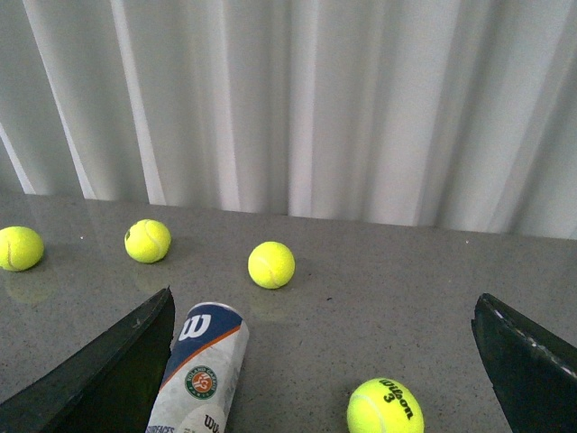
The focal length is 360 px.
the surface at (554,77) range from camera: 54 cm
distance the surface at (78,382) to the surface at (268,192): 67 cm
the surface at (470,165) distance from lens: 64 cm
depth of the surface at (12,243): 51 cm
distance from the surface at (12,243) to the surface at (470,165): 75 cm
